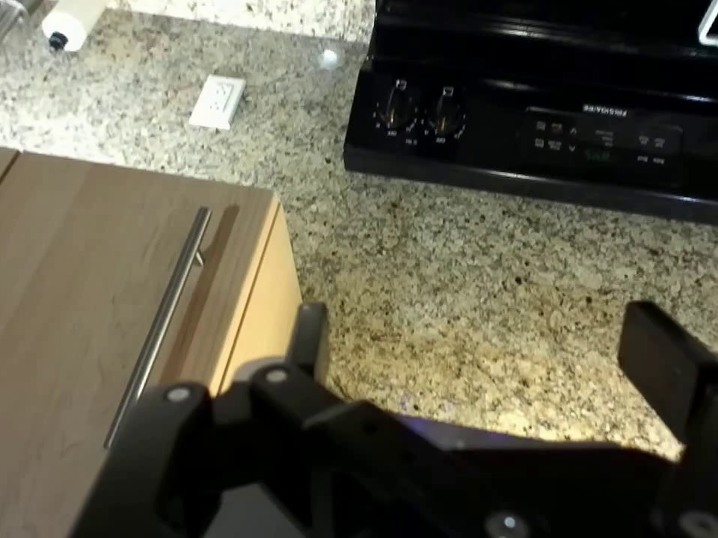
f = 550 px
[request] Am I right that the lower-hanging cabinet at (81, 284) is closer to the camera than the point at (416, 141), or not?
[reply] yes
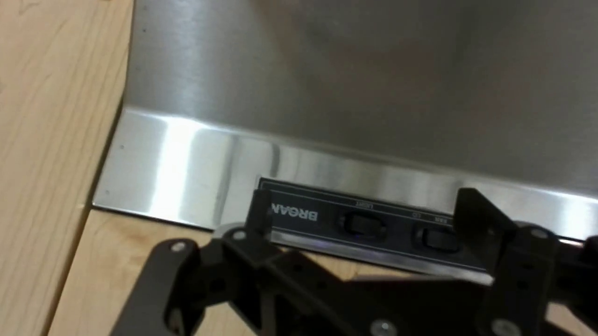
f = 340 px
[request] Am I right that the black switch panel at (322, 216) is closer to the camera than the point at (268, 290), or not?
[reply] no
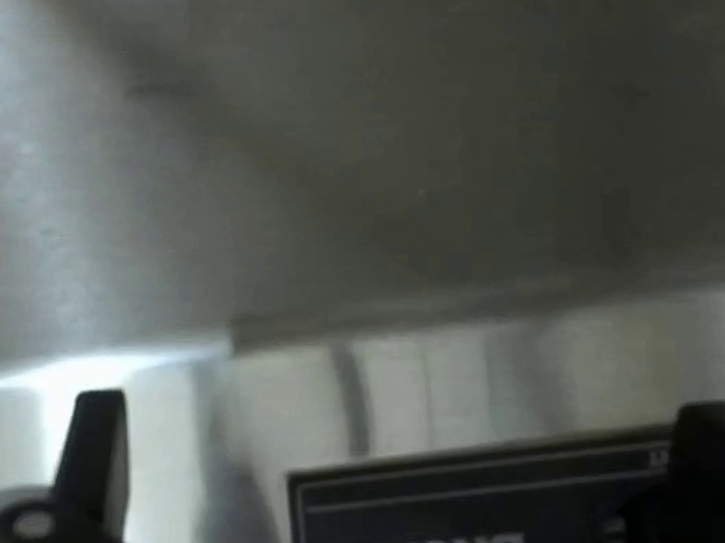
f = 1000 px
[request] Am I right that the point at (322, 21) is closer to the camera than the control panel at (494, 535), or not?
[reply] yes
